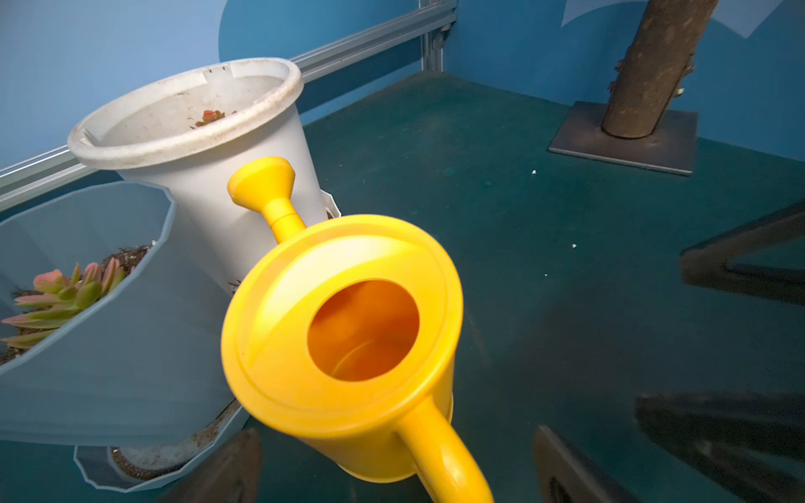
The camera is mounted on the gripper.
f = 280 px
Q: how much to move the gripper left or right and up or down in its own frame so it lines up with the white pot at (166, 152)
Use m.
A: Left: 0.135 m / up: 0.072 m.
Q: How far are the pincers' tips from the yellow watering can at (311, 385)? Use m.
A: 0.033 m.
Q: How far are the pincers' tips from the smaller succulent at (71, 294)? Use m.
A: 0.188 m.
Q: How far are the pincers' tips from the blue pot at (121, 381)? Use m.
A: 0.133 m.
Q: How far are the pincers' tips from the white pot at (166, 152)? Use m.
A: 0.191 m.
